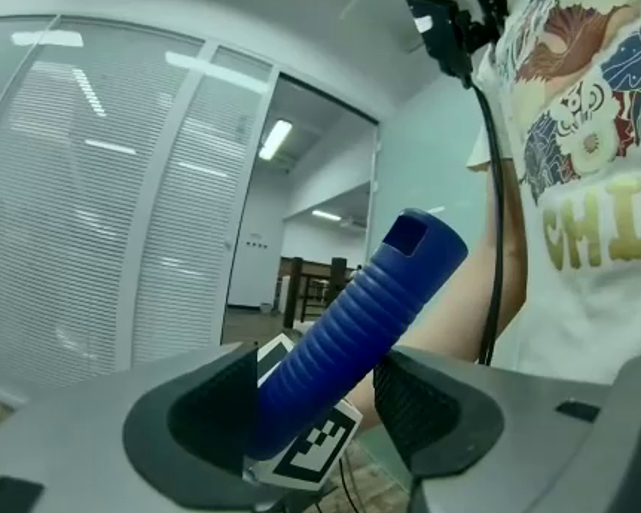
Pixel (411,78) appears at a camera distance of 1940 millimeters.
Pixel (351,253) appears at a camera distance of 6006 millimeters.
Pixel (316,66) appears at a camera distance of 1382 millimeters.
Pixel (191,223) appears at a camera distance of 1066 millimeters.
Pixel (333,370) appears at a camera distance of 91 millimeters.
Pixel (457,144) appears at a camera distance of 1040 millimeters.
